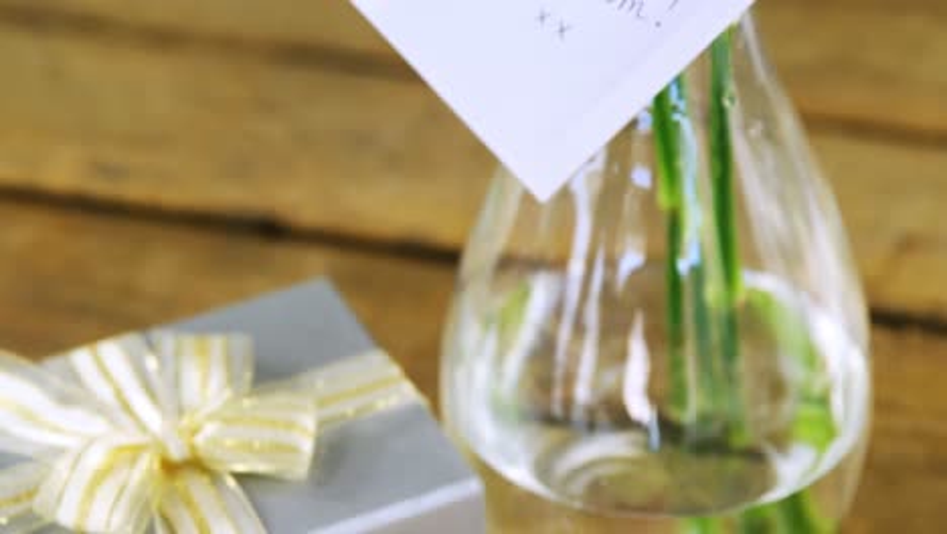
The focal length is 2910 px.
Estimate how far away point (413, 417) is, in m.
0.833
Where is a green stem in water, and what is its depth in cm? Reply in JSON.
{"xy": [725, 229], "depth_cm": 84.8}
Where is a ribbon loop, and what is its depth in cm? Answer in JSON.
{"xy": [260, 435], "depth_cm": 81.5}
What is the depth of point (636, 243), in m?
0.876
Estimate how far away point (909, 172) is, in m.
1.114
